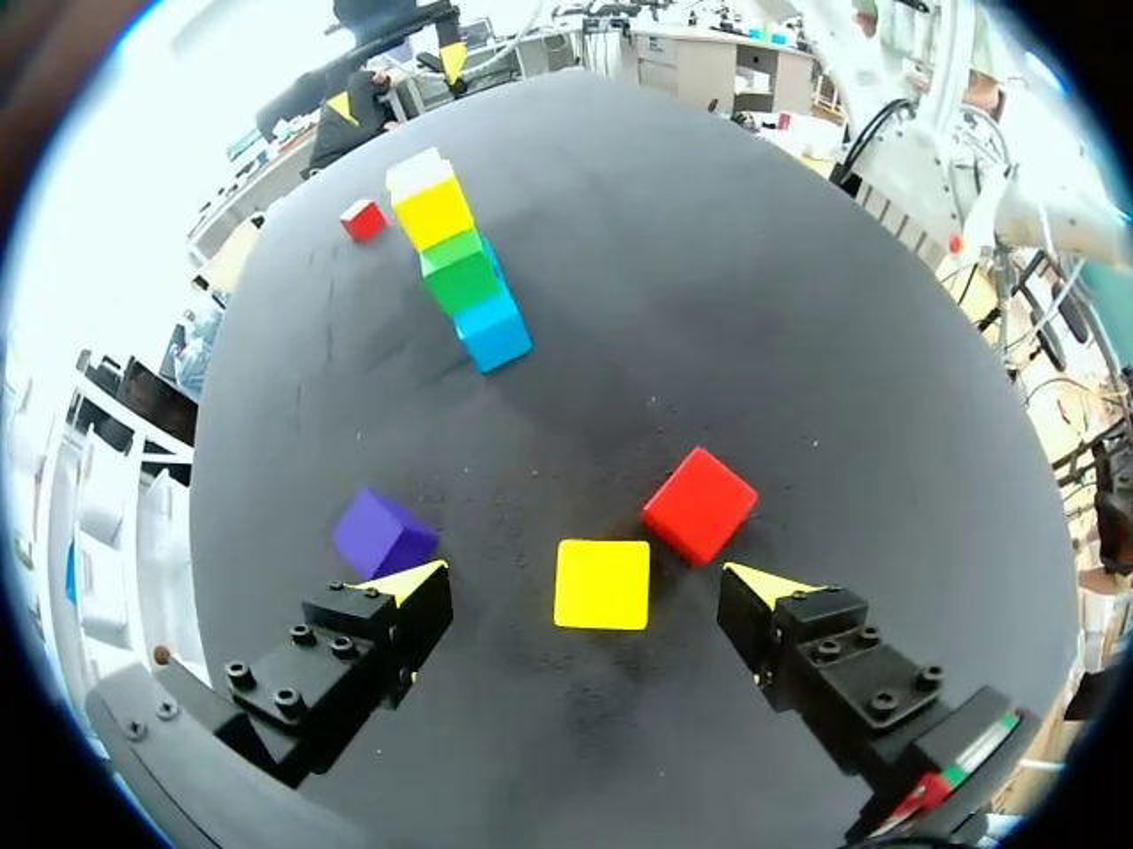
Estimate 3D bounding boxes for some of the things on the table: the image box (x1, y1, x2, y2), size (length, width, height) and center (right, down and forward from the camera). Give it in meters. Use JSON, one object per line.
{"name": "blue cube", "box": [455, 285, 533, 373], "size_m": [0.031, 0.019, 0.032], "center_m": [-0.036, -0.044, 0.182]}

